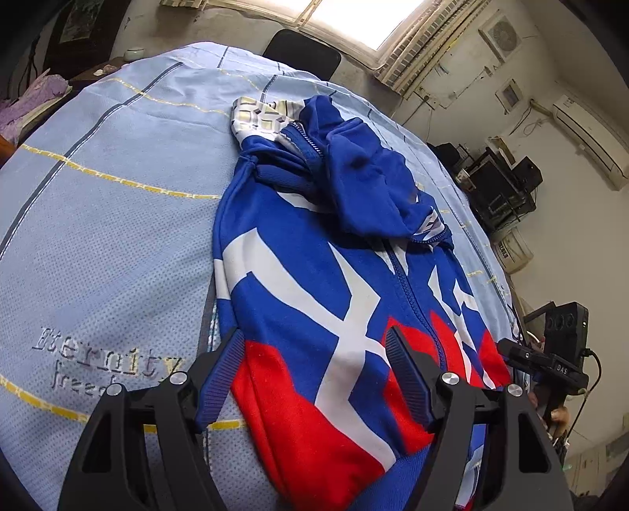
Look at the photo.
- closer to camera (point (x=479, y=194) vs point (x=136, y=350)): point (x=136, y=350)
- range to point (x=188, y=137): 19 centimeters
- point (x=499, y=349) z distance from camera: 20 centimeters
